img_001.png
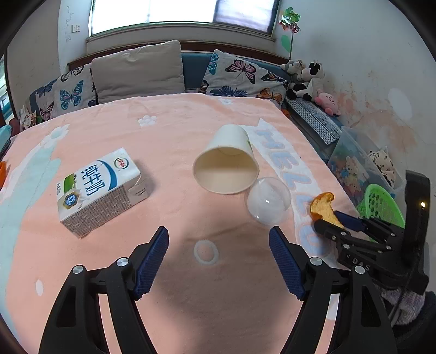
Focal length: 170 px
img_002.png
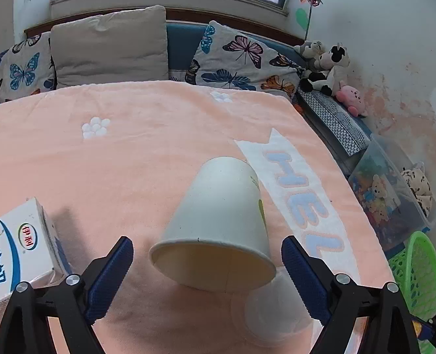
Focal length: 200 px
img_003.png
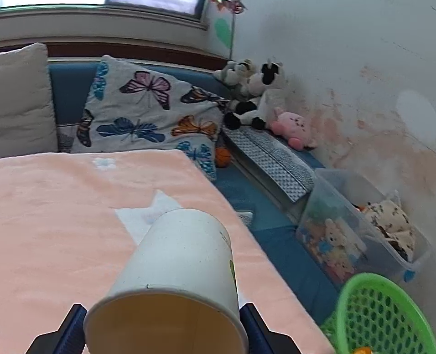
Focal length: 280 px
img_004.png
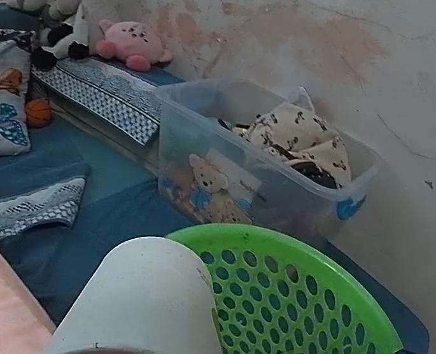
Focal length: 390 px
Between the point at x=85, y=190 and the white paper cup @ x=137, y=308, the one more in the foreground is the white paper cup @ x=137, y=308.
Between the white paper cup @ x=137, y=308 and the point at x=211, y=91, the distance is 90.5 centimeters.
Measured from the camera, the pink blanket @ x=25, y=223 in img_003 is 27.2 centimeters away.
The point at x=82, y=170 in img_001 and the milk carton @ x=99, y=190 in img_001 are 4.9 centimeters apart.
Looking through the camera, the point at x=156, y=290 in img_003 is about 7.9 centimeters away.
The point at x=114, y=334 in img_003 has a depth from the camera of 8.5 centimeters.
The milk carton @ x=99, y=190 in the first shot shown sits 14.0 centimeters from the camera.
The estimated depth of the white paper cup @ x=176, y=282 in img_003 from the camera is 8.4 centimeters.
